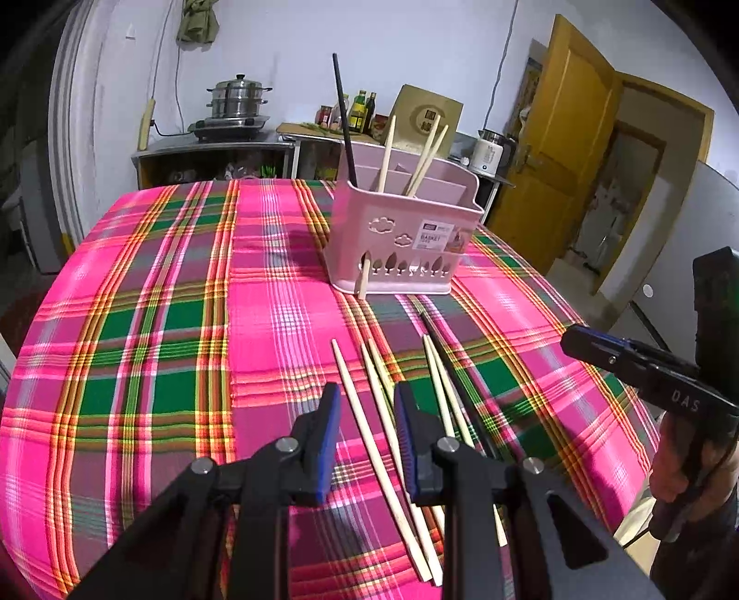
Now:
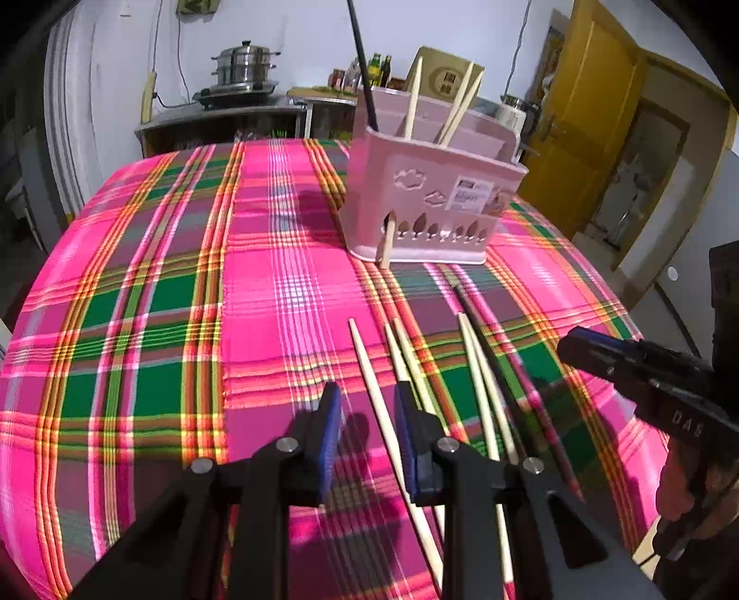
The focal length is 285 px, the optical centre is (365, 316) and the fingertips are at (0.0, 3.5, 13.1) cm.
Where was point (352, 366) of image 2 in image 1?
[335, 376]
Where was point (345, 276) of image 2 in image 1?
[329, 305]
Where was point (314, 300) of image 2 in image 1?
[304, 324]
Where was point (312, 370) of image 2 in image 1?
[302, 379]
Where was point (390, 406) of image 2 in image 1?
[365, 408]
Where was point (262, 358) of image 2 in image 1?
[262, 369]
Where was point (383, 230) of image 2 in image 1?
[360, 267]
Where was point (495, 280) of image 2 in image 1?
[459, 307]
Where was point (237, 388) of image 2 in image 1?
[242, 392]
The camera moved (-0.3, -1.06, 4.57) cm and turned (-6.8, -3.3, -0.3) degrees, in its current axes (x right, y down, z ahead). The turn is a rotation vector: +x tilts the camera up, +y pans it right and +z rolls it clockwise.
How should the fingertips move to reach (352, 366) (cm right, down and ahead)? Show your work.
Match in image 1: (335, 376)
Lens distortion: small
Corrected for the turn = (335, 376) rotated by (6.8, 3.3, 0.3) degrees = (352, 341)
Parallax in y = 341 - 366 = -25 px
Pixels from centre = 341 - 316 = 25 px
Depth = (focal length * move down - pixels from centre * move ahead) / parallax = (285 * (-1.06) - 25 * 4.57) / (-25) = (-302.1 - 114.25) / (-25) = -416.35 / (-25) = 16.7 cm
Right of the camera = (x - centre x) * depth / focal length = (352 - 365) * 16.7 / 285 = -0.8 cm
Down from the camera = (y - centre y) * depth / focal length = (366 - 316) * 16.7 / 285 = 2.9 cm
Offset = (right, down, depth) - fingertips = (-0.8, 2.9, 16.7) - (0.0, 3.5, 13.1) = (-0.8, -0.6, 3.6) cm
Would closing now pinch that exact spot? no
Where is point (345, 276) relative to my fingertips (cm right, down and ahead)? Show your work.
Match in image 1: (329, 305)
Lens distortion: small
Corrected for the turn = (329, 305) rotated by (6.8, 3.3, 0.3) degrees = (345, 271)
Parallax in y = 271 - 276 = -5 px, too small to triangulate
Depth ~ 22.2 cm
Right of the camera = (x - centre x) * depth / focal length = (345 - 365) * 22.2 / 285 = -1.6 cm
Down from the camera = (y - centre y) * depth / focal length = (276 - 316) * 22.2 / 285 = -3.1 cm
Offset = (right, down, depth) - fingertips = (-1.6, -3.1, 22.2) - (0.0, 3.5, 13.1) = (-1.6, -6.6, 9.1) cm
Would closing now pinch that exact spot? no
